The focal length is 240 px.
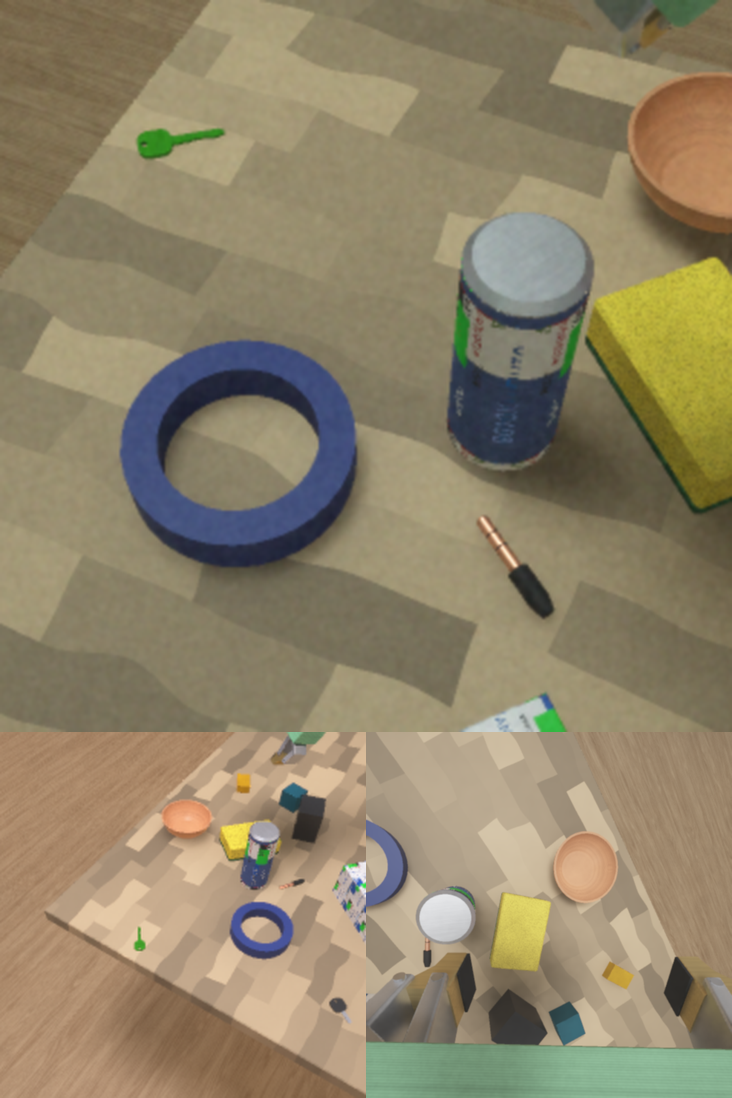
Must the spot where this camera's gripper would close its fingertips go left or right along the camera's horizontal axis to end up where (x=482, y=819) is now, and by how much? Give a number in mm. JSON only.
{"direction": "left", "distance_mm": 108}

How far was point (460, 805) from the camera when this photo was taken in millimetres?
335

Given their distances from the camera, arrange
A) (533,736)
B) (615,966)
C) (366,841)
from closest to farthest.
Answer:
(366,841) → (533,736) → (615,966)

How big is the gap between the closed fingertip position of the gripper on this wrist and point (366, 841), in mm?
335

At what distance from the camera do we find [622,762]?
1272mm

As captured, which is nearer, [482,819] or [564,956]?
[482,819]

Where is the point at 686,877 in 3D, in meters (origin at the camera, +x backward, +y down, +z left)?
(-1.508, -0.237, -0.868)

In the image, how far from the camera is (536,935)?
35.8 cm

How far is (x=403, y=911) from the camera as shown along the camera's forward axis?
1.091 feet

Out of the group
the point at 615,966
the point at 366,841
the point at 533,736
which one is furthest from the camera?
the point at 615,966

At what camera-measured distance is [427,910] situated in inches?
8.64

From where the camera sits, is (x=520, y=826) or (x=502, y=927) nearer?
(x=502, y=927)

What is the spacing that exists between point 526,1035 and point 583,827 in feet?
1.08

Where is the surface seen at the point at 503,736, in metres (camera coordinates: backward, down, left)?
(-0.338, -0.253, 0.065)

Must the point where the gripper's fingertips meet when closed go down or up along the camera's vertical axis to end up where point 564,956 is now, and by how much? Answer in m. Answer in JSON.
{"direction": "down", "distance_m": 0.042}

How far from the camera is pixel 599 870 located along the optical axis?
1.314ft

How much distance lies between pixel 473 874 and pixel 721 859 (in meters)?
1.77

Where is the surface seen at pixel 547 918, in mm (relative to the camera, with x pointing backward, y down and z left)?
(-359, 4, 2)

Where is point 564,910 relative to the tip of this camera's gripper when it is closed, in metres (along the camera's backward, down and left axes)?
(-0.285, -0.038, -0.015)

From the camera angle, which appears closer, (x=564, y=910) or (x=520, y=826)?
(x=520, y=826)

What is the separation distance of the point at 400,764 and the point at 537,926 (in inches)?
10.94

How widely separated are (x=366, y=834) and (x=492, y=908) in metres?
0.18

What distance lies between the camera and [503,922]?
0.34 metres

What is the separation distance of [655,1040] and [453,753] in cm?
62.9

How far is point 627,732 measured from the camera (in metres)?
1.26

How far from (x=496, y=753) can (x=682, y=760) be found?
1.49m

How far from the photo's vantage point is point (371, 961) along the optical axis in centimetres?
33.0
